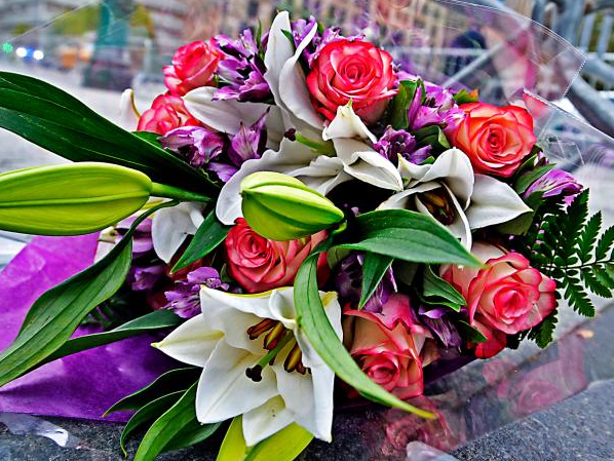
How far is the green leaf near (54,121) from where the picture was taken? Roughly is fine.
Roughly 38 cm.
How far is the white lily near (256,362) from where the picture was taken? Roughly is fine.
Roughly 38 cm.
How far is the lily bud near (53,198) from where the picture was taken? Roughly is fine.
Roughly 33 cm.
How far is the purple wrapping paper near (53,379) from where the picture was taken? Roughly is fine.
Roughly 42 cm.
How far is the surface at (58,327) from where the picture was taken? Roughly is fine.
Roughly 38 cm.
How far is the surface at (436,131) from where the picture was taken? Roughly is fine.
Roughly 45 cm.
